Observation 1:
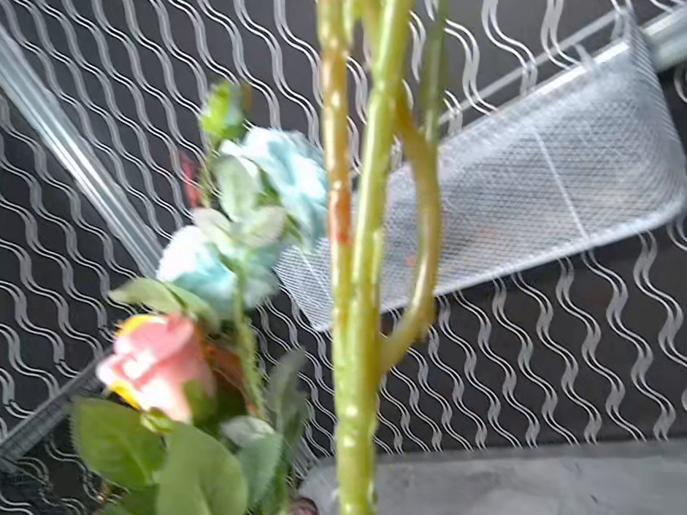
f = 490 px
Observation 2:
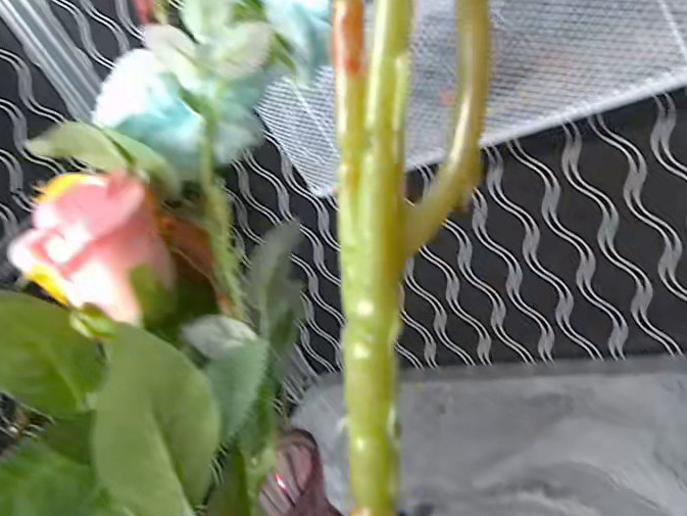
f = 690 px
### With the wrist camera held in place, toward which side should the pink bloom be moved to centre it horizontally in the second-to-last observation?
Right

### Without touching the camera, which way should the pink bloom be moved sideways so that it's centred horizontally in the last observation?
Right

